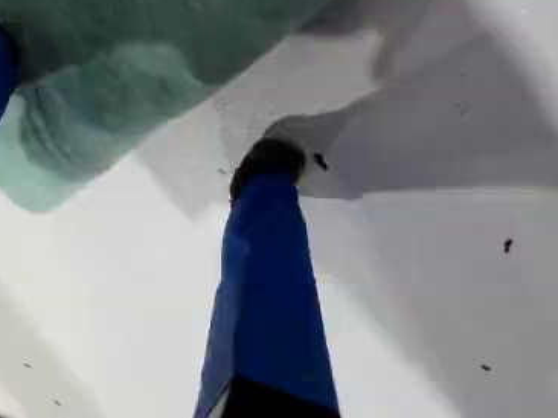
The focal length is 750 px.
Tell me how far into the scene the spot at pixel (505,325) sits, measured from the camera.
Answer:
16.8 cm.
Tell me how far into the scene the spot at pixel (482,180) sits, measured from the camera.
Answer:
15.6 cm.
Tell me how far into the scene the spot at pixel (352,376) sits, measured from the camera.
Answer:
19.3 cm.
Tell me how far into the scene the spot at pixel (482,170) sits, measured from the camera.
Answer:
15.6 cm.
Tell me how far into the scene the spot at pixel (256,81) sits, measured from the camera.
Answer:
16.8 cm.
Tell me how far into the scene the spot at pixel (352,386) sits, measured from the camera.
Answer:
19.5 cm.
